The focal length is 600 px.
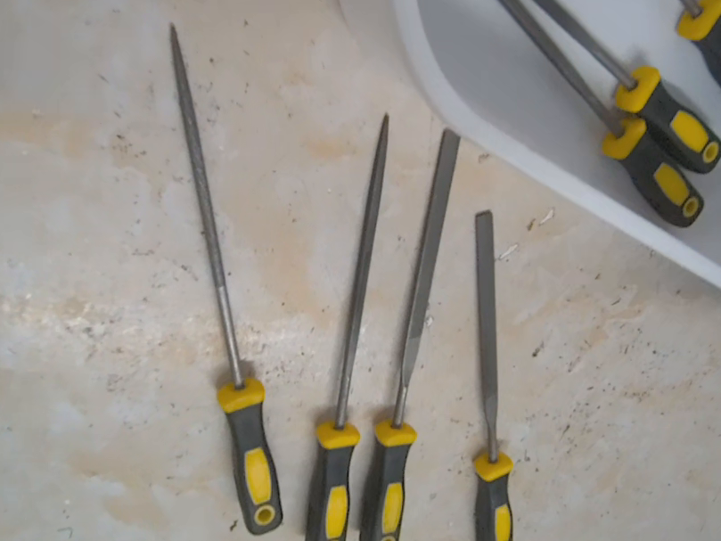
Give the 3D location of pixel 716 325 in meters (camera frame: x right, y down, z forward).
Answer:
(0.185, 0.026, 0.338)

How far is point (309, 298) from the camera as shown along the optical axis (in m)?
0.22

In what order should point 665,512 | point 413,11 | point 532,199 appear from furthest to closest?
point 665,512
point 532,199
point 413,11

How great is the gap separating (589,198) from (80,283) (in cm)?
15.4

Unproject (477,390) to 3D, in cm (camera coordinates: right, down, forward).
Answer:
(5.1, 5.0, 27.9)

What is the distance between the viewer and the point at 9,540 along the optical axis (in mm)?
205

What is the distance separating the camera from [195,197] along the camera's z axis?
0.19 meters

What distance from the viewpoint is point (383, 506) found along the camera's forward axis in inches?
10.28

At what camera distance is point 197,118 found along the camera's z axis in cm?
17.9

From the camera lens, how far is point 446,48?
20.3 cm

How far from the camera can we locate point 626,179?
25.6 centimetres

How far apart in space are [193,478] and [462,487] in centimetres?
13.4

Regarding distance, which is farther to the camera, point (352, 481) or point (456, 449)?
point (456, 449)

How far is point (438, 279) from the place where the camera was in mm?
244

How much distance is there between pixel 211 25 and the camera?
0.17 metres

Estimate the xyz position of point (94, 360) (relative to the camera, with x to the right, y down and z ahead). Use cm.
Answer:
(-9.0, 2.8, 19.4)

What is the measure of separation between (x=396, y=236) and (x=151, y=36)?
11.0 cm

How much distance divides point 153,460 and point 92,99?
12.5 cm

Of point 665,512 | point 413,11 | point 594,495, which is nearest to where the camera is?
point 413,11

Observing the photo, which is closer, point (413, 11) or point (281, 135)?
point (413, 11)

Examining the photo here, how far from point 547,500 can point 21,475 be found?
25.6 cm

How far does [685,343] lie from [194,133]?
0.28 m
